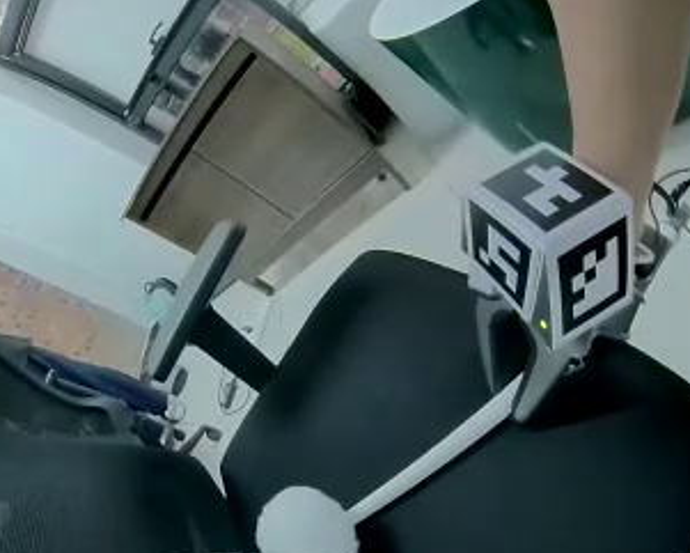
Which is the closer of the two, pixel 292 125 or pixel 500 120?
pixel 500 120

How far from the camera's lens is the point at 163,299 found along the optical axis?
381.3 centimetres

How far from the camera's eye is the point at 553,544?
1.000 feet

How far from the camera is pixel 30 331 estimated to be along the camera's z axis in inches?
117.22

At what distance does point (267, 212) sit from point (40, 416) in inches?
72.55

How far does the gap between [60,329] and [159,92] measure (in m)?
2.964

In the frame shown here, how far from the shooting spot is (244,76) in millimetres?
1735

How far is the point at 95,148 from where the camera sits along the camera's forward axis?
2728 mm

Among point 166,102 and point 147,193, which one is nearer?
point 147,193

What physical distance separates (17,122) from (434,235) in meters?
3.556

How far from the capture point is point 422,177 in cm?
239.4

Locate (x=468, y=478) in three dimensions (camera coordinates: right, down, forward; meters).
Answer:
(0.178, 0.252, 0.410)

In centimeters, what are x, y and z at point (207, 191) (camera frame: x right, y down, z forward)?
(-83.1, -56.7, 211.6)

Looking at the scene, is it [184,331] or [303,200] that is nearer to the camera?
[184,331]

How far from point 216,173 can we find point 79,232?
8.032 feet

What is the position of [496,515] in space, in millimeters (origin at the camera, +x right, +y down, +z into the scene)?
(205, 275, 362)

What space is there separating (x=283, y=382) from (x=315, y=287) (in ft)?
5.636

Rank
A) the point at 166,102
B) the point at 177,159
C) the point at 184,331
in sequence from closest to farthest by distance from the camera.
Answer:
the point at 184,331 < the point at 177,159 < the point at 166,102

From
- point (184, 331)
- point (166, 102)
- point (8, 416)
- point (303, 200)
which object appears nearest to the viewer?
point (184, 331)

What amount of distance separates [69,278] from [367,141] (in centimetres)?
391.3

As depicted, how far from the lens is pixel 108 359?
11.846 ft

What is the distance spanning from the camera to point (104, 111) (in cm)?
294.0

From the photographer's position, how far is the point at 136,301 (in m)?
4.119
